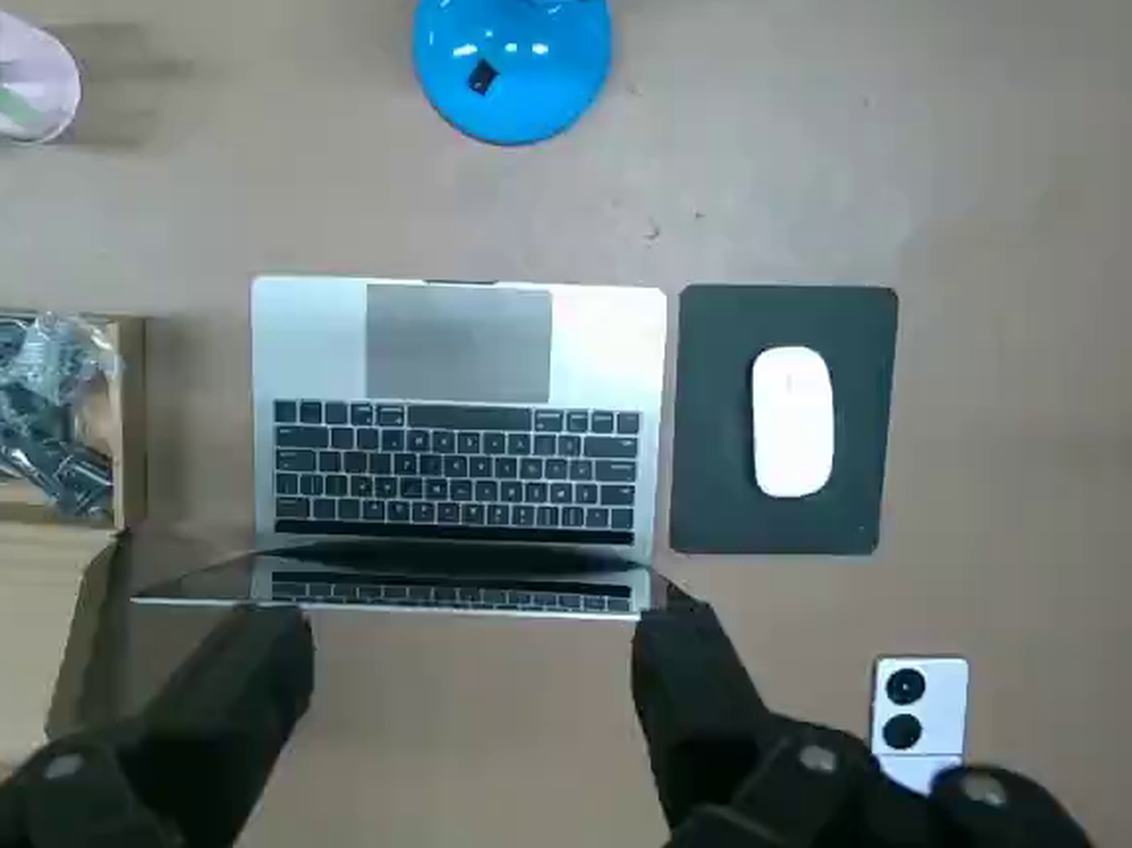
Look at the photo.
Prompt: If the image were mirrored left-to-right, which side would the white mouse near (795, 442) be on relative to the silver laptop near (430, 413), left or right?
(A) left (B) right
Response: A

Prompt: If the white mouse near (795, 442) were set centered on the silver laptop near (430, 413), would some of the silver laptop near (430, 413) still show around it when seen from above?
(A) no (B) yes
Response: B

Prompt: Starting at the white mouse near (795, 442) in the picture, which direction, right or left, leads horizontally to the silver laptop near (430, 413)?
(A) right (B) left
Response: B

